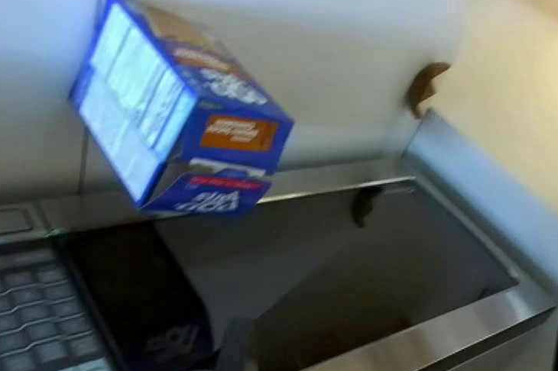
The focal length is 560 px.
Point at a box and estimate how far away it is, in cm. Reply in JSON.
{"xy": [189, 127], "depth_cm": 34.7}
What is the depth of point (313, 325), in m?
0.482
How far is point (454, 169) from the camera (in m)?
0.715
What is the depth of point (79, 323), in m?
0.414
